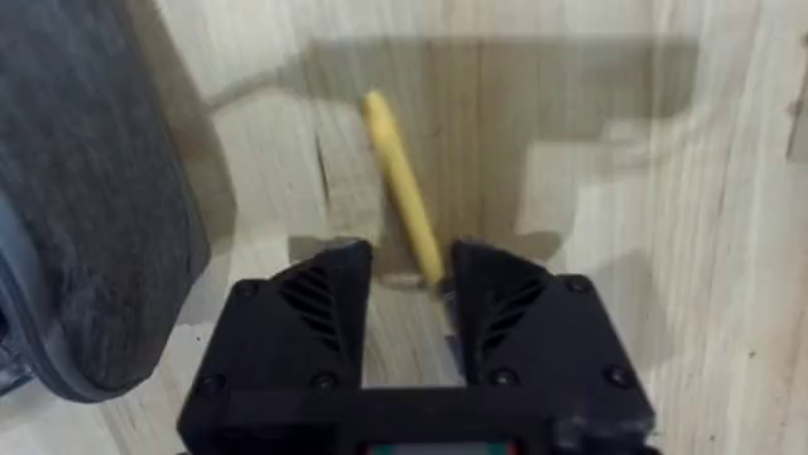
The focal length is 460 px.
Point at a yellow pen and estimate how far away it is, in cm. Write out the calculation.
Pixel: (403, 190)
Edge pixels: (369, 91), (437, 284)
Size in pixels = √((437 − 369)² + (284 − 91)²) = 205 px
Real size ≈ 8.9 cm
Distance from the camera = focal length × real size / size in pixels = 460 × 8.9 / 205 = 20.0 cm
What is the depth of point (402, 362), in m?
0.23
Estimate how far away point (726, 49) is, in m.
0.18
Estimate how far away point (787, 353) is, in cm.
22.9
